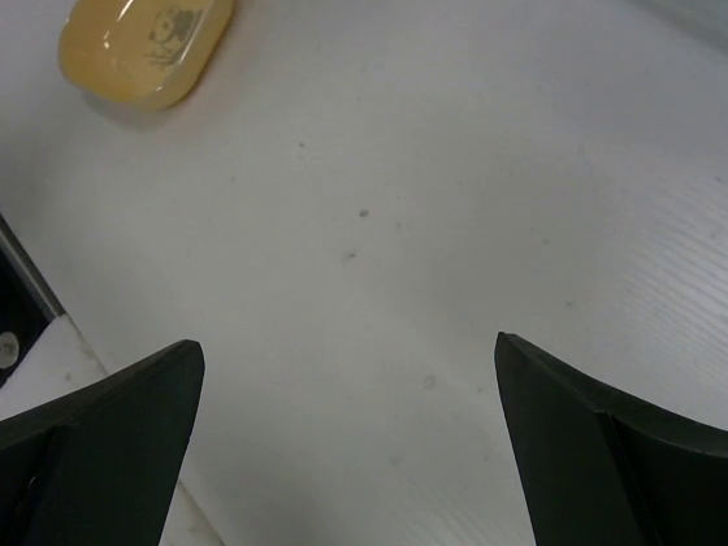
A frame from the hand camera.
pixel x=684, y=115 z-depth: 25 cm
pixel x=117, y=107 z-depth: 43 cm
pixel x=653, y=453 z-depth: 7 cm
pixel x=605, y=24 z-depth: 28 cm
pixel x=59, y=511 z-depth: 8 cm
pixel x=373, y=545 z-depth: 27 cm
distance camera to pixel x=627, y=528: 7 cm
